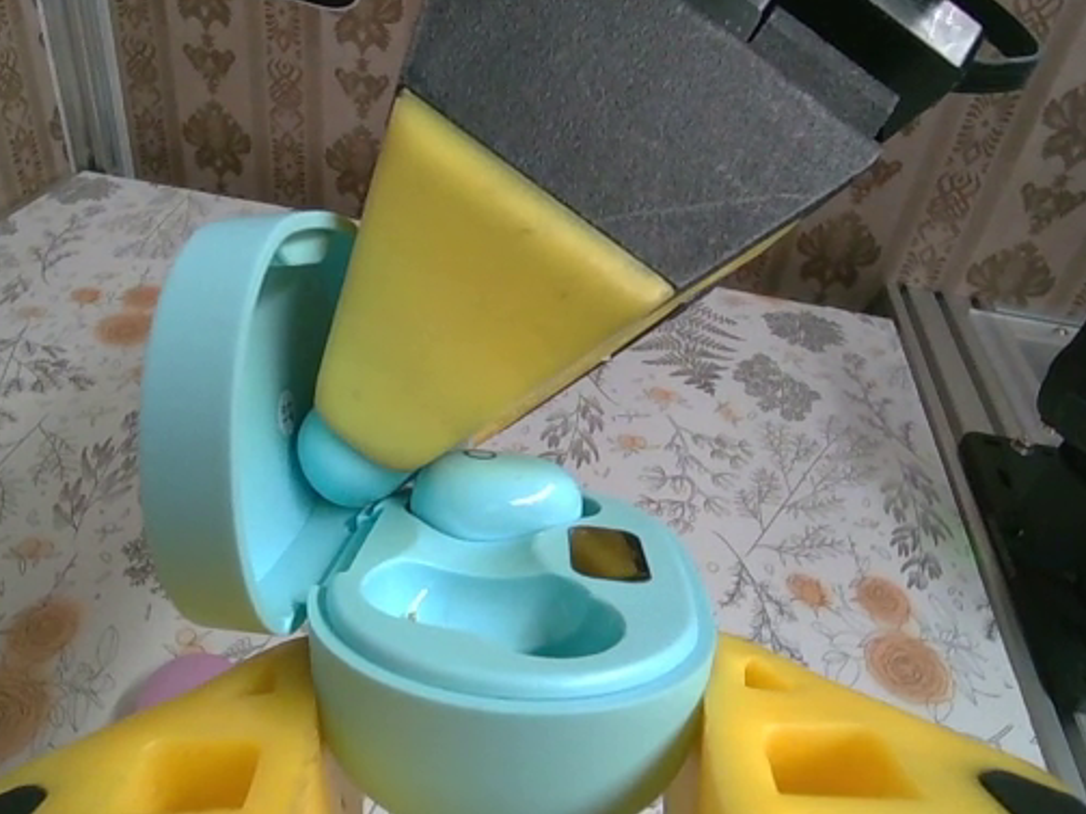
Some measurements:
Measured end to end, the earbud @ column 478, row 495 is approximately 2.1 cm.
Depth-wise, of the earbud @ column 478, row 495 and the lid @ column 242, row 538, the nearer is the lid.
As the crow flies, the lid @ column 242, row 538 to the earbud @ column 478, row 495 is 3.5 cm.
